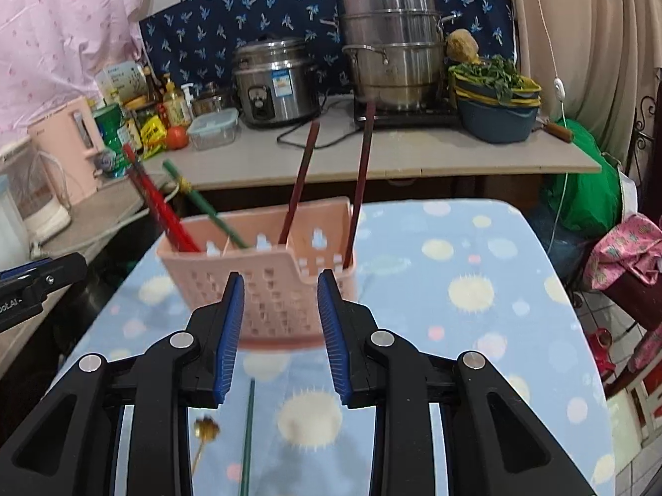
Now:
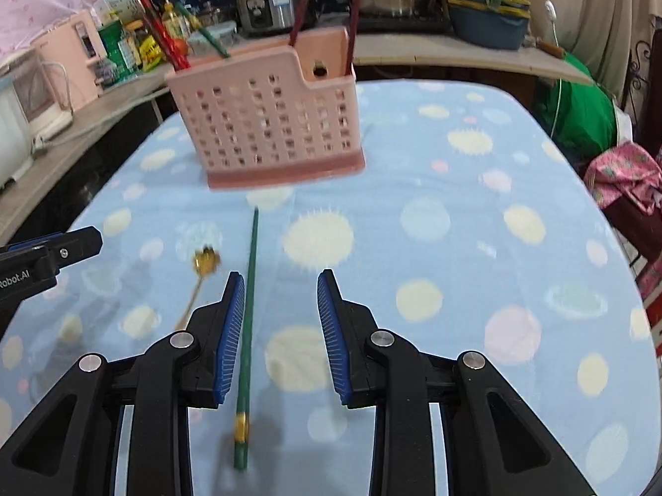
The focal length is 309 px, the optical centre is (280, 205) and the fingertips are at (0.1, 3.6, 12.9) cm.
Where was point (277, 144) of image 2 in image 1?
[273, 322]
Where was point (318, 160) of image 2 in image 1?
[314, 334]
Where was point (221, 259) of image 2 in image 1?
[220, 429]
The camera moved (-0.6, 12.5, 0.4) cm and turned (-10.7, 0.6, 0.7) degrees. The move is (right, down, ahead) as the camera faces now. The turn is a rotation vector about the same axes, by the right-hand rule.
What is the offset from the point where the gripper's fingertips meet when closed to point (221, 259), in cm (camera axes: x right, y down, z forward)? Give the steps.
Same point in image 1: (220, 429)
Lens distortion: too large to triangulate
Depth: about 27.8 cm
Right of the camera: about -5.5 cm
Down from the camera: about 5.0 cm
From the fingertips = (right, down, depth) - fingertips = (-5.5, 5.0, 27.8) - (0.1, 3.6, 12.9) = (-5.6, 1.4, 14.9) cm
If I closed now, would that point be between the fingertips? no
